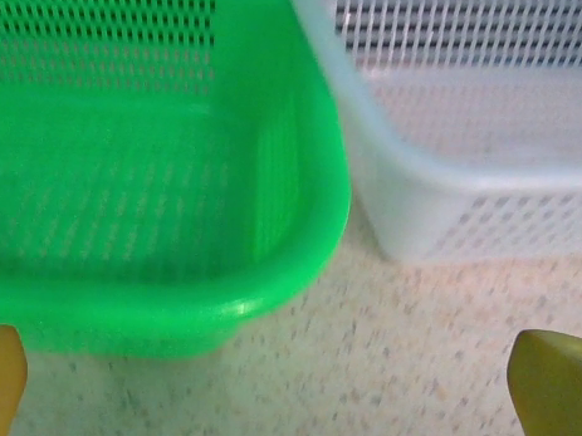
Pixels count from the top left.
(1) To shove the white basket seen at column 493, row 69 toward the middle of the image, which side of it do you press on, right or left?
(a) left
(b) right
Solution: b
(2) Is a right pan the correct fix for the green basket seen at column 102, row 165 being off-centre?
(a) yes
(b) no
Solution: b
